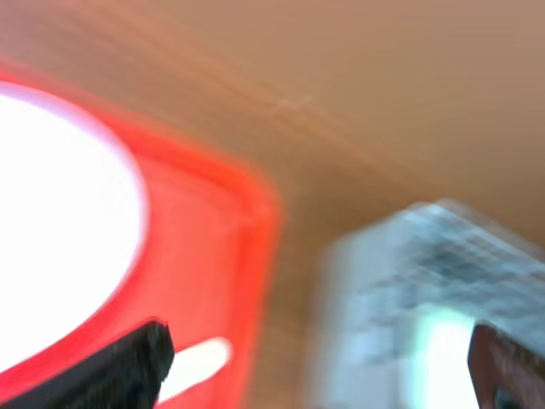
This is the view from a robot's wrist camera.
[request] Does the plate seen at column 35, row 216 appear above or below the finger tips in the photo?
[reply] The plate seen at column 35, row 216 appears above the finger tips in the photo.
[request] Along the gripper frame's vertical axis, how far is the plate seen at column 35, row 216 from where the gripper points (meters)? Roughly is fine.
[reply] It's 0.04 meters down.
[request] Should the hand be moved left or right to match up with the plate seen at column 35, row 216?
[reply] Left!
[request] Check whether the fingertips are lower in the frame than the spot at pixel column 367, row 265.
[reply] Yes.
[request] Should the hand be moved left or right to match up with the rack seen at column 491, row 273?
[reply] Right!
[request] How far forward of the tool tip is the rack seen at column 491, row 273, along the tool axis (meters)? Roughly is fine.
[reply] Approx. 0.24 meters.
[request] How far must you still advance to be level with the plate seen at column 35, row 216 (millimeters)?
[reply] Looks like 153 millimeters.
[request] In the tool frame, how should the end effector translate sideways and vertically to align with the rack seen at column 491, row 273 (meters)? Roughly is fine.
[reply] Go 0.17 meters right and 0.15 meters down.
